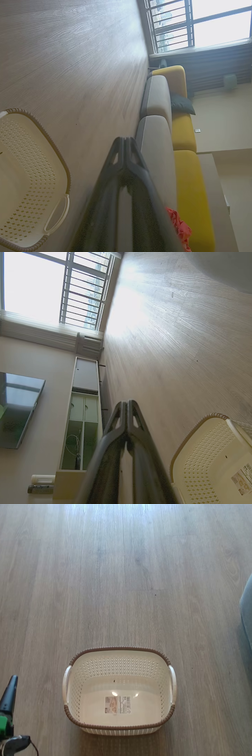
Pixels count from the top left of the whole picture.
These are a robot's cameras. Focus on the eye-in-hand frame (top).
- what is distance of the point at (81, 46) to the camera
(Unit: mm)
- It's about 993 mm away.
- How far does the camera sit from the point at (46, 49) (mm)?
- Maybe 717 mm.
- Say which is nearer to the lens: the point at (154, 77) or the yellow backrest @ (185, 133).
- the yellow backrest @ (185, 133)
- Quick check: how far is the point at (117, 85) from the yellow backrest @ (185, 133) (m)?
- They're about 1.363 m apart.
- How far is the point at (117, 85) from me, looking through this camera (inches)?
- Looks like 60.3 in.
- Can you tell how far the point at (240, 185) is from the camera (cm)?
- The point at (240, 185) sits about 242.9 cm away.
